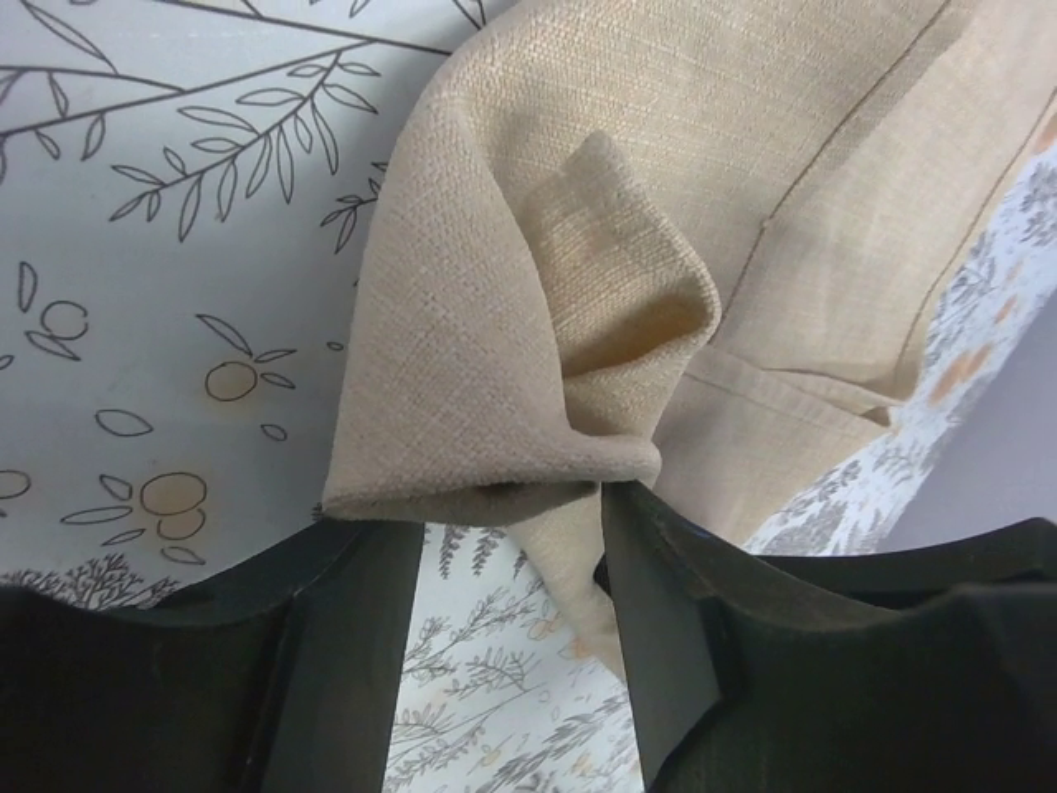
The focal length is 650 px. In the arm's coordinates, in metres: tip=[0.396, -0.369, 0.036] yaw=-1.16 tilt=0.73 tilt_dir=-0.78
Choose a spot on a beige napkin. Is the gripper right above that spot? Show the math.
Beige napkin: pixel (618, 172)
Spot straight below the gripper: (470, 447)
Error right in the picture ≈ 0.012 m
Error up in the picture ≈ 0.071 m
Picture right, in the arm's axes = (cos(yaw), sin(yaw)) = (cos(-1.16), sin(-1.16)) = (0.399, -0.917)
Picture up, in the arm's axes = (-sin(yaw), cos(yaw)) = (0.917, 0.399)
Move = error right * picture right + error up * picture up = 0.012 * (0.399, -0.917) + 0.071 * (0.917, 0.399) = (0.070, 0.017) m
New position = tip + move = (0.396, -0.369) + (0.070, 0.017) = (0.466, -0.352) m
Length of the move = sqrt(0.070^2 + 0.017^2) = 0.072 m
Lined up (within 0.02 m)? 0.072 >= 0.02, so no
